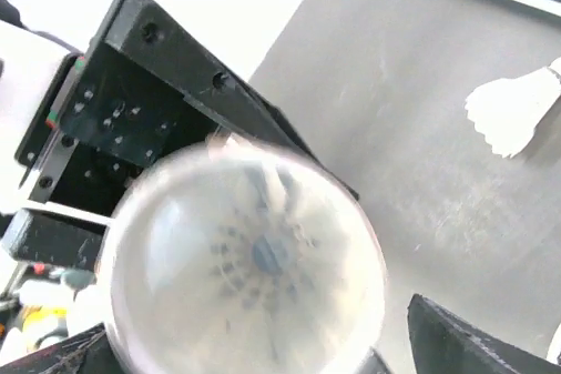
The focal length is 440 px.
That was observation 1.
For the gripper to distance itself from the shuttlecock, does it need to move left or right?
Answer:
Left.
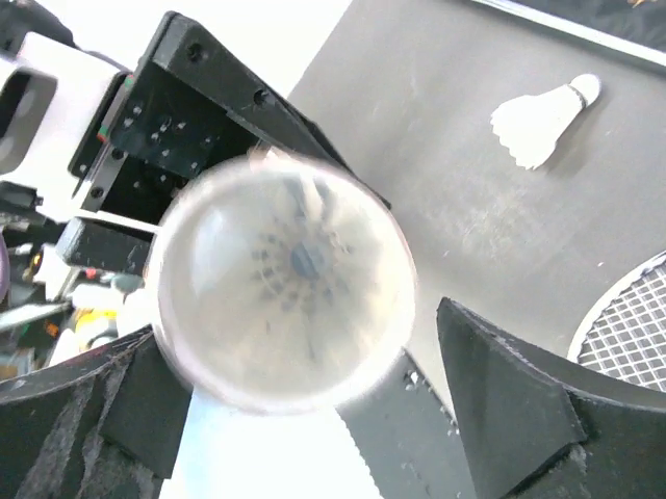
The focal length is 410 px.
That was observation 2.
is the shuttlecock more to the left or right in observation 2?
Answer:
Right.
